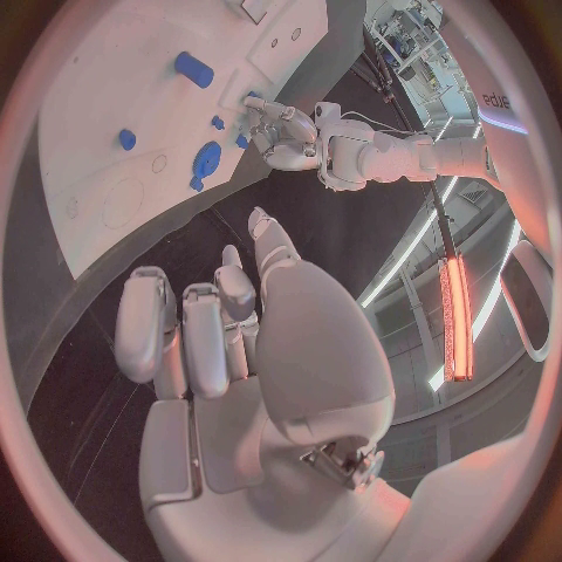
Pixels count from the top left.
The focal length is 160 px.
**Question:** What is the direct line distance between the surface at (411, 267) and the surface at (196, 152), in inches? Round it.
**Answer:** 139 in.

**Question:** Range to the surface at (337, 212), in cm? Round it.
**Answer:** 109 cm.

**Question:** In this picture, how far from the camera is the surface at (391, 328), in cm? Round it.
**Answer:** 236 cm.

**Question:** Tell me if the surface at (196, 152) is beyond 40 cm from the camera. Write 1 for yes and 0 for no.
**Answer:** 0

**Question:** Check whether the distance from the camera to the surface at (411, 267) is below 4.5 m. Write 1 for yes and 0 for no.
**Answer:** 1

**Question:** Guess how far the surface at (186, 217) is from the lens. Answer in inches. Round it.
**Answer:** 13 in.

